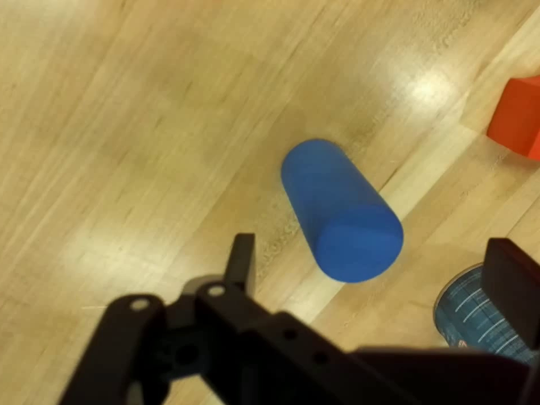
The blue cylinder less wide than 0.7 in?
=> no
